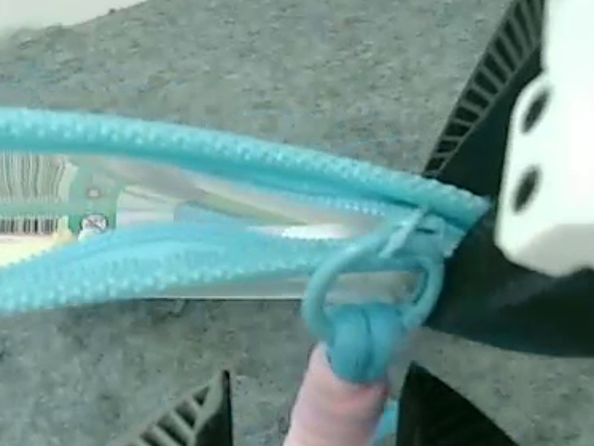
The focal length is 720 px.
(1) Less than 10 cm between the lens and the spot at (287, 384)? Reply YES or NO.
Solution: NO.
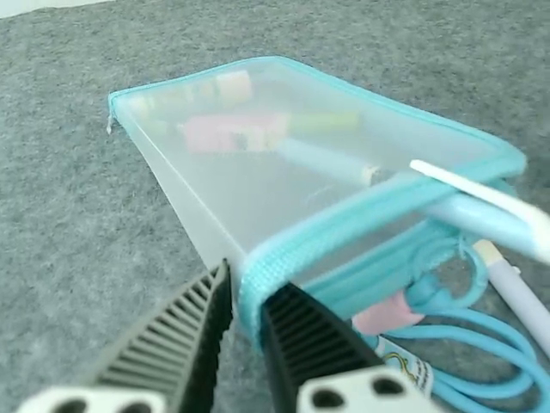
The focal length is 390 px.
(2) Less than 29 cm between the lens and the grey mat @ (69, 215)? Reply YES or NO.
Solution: YES.
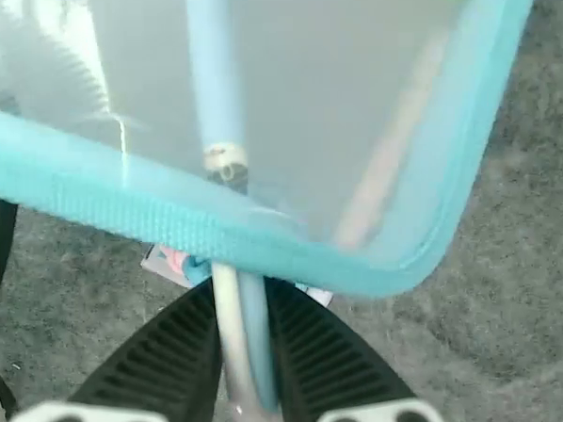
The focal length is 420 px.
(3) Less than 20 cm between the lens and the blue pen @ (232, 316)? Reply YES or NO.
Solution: YES.
